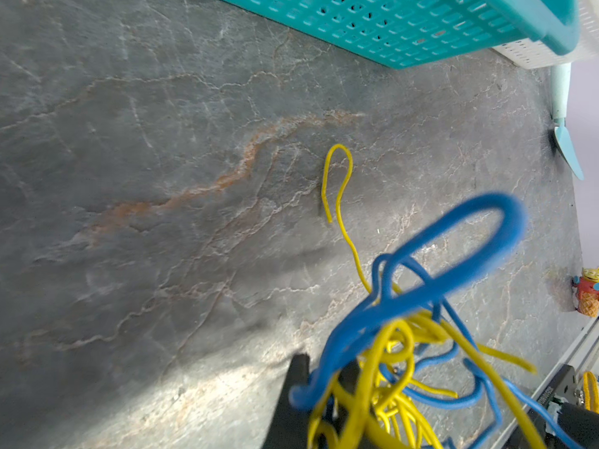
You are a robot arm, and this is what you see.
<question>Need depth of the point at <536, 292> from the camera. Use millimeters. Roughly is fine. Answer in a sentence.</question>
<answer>The z-distance from the camera to the point at <536, 292> is 346 mm.</answer>
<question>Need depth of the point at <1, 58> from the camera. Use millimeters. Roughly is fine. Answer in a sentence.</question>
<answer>The z-distance from the camera to the point at <1, 58> is 109 mm.</answer>
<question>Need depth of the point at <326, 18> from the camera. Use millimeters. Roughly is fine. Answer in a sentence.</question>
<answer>The z-distance from the camera to the point at <326, 18> is 152 mm.</answer>
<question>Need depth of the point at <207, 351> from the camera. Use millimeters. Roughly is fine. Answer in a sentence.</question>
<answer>The z-distance from the camera to the point at <207, 351> is 141 mm.</answer>
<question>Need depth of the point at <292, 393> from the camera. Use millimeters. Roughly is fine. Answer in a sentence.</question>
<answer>The z-distance from the camera to the point at <292, 393> is 77 mm.</answer>
